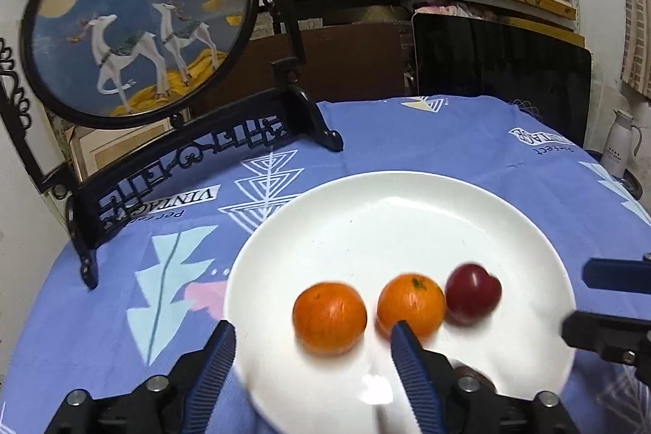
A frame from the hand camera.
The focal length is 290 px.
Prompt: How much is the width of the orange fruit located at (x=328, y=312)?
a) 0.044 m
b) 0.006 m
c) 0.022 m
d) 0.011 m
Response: a

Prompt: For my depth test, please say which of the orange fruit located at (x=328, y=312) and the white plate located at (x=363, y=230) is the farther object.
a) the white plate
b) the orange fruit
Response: a

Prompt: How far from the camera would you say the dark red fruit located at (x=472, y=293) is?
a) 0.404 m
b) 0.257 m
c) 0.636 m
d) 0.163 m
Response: d

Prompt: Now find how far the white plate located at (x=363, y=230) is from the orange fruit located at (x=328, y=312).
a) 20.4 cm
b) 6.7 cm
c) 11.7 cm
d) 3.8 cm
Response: c

